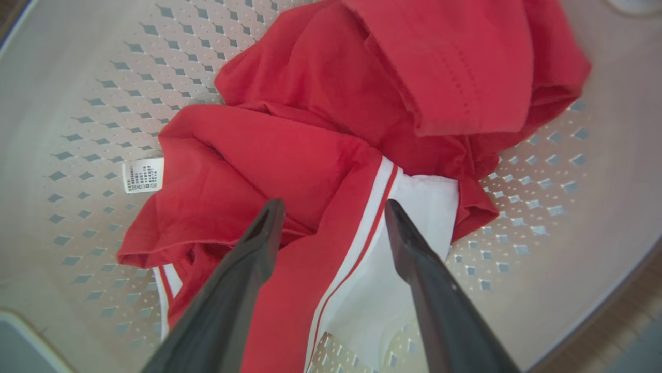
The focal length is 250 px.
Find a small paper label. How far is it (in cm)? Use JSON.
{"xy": [142, 175], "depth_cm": 20.6}
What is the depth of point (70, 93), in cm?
13.0
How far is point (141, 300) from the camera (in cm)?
17.2
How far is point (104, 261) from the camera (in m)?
0.17
